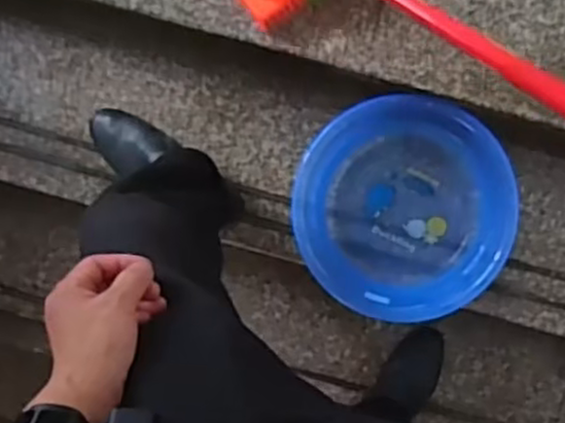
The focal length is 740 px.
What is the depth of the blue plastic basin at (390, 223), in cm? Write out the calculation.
Edge pixels: (289, 209), (520, 209)
Physical span ≈ 34.4 cm
Span in pixels = 520 - 289 = 231 px
Depth = focal length * physical span / span in pixels = 740 * 34.4 / 231 = 110.2 cm
